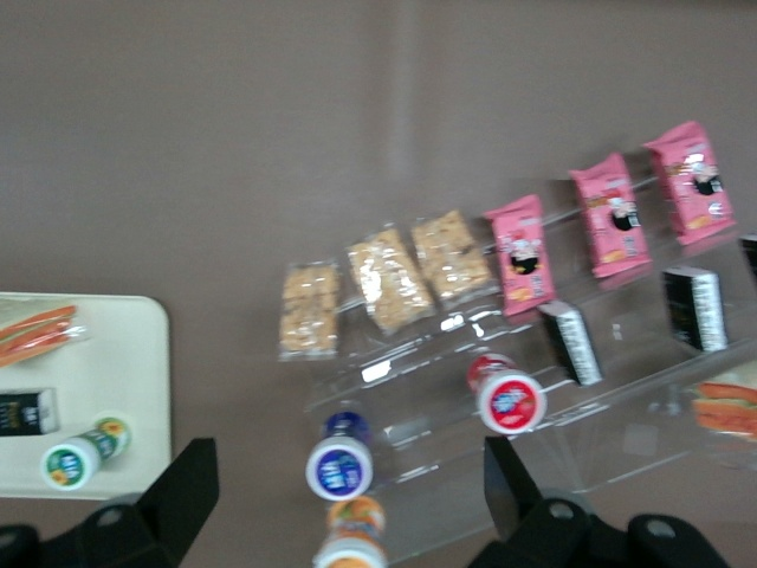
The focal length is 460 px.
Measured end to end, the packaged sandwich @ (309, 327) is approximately 111mm.
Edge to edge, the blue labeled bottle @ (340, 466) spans 54mm.
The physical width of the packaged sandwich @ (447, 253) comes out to 68mm.
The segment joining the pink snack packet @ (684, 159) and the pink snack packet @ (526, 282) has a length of 208mm.
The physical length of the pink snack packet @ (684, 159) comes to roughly 121mm.
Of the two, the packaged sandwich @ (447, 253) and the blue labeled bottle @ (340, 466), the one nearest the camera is the blue labeled bottle.
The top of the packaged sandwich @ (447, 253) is 59mm above the table.
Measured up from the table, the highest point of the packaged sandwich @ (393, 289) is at 53mm.
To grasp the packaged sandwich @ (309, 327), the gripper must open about 61mm.
